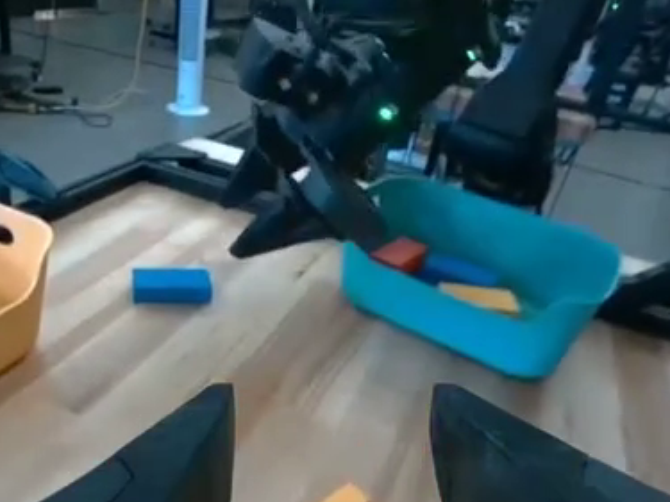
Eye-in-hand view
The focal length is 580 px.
Robot self-check: advance 20 in in gripper direction; still short of the blue block at pixel (161, 283)? True or false? Answer: False.
If I wanted my jaws lined up with the blue block at pixel (161, 283), how far would I slide sideways? Tell me briefly. Answer: Probably 4.2 in to the left.
